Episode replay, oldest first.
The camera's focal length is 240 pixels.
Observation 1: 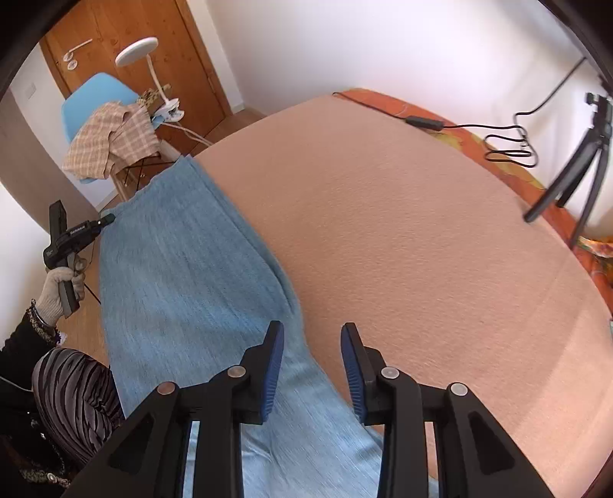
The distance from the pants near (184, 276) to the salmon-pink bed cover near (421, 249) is 24.6 cm.
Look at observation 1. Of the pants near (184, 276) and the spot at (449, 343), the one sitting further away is the pants near (184, 276).
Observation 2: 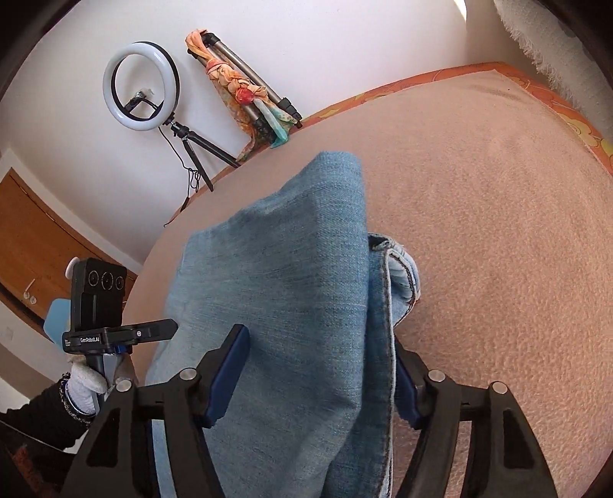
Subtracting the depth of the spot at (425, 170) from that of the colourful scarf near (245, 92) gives 16.1 cm.
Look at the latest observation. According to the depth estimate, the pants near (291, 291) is 10.2 cm from the camera.
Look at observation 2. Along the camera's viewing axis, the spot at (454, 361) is 9.3 cm out.
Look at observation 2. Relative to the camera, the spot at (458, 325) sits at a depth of 10.2 cm.
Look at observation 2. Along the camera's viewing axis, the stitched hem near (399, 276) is 9.1 cm out.
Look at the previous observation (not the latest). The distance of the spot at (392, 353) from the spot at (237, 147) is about 40.2 cm.
